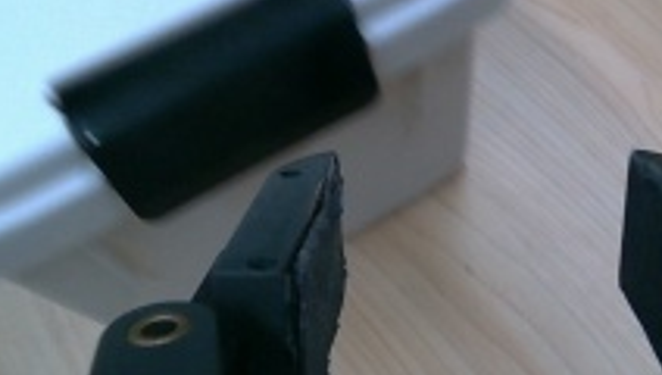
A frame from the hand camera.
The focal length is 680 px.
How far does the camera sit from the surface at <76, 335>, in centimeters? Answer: 29.1 centimeters
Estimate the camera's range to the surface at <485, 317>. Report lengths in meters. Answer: 0.263 meters
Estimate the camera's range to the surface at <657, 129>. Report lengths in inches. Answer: 11.1 inches
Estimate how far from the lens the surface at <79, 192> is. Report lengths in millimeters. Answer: 166 millimeters
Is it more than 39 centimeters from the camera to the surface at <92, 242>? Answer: no
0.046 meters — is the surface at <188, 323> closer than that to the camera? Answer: no
